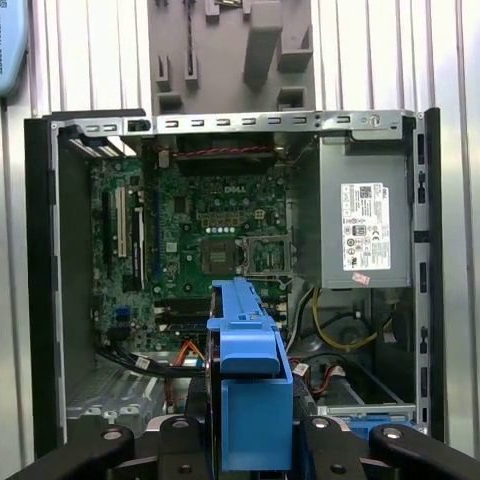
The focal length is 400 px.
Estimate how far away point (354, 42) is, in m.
0.512
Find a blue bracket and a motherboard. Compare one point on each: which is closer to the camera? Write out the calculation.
Blue bracket: pixel (256, 399), depth ≈ 11.8 cm
Motherboard: pixel (176, 229), depth ≈ 49.6 cm
Compare the depths: 11.8 < 49.6
Closer: blue bracket
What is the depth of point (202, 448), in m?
0.099
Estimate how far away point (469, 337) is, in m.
0.515
